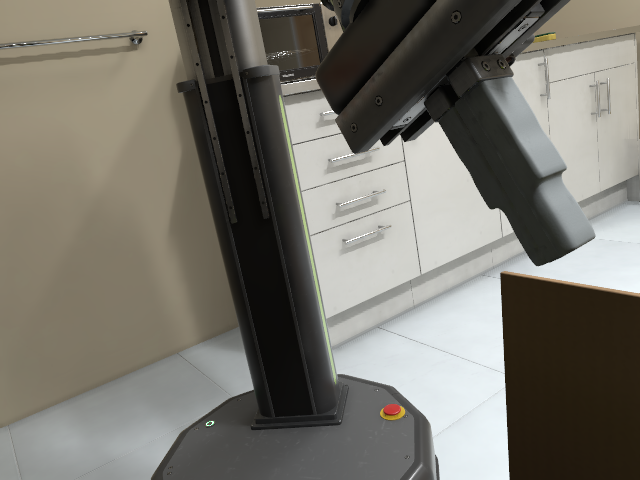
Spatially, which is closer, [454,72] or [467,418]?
[454,72]

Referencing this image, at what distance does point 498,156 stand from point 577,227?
40 millimetres

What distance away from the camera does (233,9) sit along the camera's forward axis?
2.763 ft

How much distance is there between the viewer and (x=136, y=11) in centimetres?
188.8

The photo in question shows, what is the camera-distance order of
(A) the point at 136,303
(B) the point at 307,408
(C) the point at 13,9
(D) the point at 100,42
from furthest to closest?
1. (A) the point at 136,303
2. (D) the point at 100,42
3. (C) the point at 13,9
4. (B) the point at 307,408

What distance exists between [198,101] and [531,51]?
1958mm

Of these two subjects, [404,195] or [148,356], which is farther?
[148,356]

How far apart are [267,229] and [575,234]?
75.4 centimetres

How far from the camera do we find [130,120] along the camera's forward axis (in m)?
1.916

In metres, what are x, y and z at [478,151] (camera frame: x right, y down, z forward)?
(0.064, -0.036, 0.218)

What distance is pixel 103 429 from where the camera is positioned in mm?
1659

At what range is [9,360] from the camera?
1778 mm

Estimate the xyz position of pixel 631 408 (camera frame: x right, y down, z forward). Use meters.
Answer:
(0.136, 0.074, 0.235)

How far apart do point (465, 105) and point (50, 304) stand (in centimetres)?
190.7

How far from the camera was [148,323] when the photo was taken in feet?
6.668

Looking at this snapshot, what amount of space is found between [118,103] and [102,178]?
270 mm

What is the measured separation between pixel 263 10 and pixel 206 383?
4.061 feet

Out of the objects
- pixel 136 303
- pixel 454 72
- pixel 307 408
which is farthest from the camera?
pixel 136 303

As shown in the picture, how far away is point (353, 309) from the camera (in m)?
1.929

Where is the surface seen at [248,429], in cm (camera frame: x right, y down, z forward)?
(-14.0, 37.1, 105.1)

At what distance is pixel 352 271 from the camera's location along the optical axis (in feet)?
5.981

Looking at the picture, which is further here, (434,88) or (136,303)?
(136,303)

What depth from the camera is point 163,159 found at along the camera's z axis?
199.8 centimetres
